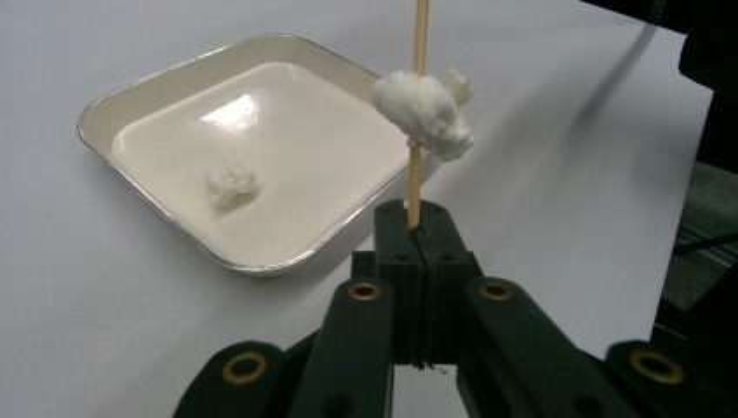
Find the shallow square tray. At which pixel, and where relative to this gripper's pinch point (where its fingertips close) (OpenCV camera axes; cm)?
[173, 86], offset (-12.6, -8.0, 10.9)

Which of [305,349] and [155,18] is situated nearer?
[305,349]

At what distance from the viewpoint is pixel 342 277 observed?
168 mm

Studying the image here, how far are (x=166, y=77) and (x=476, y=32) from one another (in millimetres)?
262

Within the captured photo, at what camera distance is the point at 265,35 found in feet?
0.845

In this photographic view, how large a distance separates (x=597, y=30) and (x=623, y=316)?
0.323 m

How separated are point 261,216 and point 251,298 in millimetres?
42

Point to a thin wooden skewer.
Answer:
(416, 175)

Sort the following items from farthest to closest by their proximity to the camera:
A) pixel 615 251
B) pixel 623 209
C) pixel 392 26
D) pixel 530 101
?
pixel 392 26, pixel 530 101, pixel 623 209, pixel 615 251

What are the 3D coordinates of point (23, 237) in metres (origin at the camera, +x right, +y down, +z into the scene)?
(-0.150, 0.012, 0.163)

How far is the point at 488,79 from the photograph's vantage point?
0.290m

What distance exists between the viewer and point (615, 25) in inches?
15.15

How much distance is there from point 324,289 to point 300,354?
9.8 cm

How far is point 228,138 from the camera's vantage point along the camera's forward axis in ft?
0.699

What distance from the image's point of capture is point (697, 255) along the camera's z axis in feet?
3.158

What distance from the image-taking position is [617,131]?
0.863 feet

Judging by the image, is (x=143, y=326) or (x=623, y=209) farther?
(x=623, y=209)

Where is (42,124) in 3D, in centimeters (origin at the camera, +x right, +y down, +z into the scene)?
(-18.1, -4.7, 20.7)

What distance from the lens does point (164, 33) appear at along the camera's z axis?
281 mm
